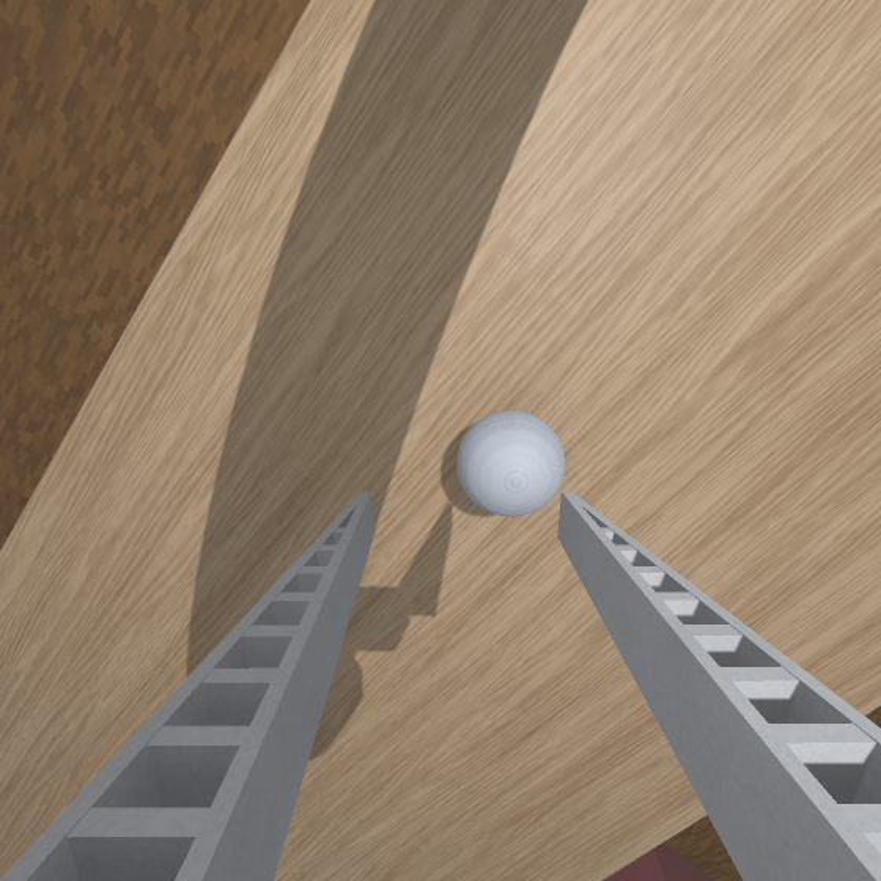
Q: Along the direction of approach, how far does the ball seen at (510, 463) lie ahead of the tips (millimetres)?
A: That'd be 78mm.
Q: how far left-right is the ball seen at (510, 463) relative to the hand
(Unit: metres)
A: 0.030m to the right to line up with the ball seen at (510, 463).
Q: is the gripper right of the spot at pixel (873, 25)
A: no
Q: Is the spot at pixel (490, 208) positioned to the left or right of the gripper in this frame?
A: It's right for the spot at pixel (490, 208).
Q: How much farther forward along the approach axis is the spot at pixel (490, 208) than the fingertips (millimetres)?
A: It's 144mm.
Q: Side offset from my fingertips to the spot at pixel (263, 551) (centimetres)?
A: That's 14.9cm to the left.
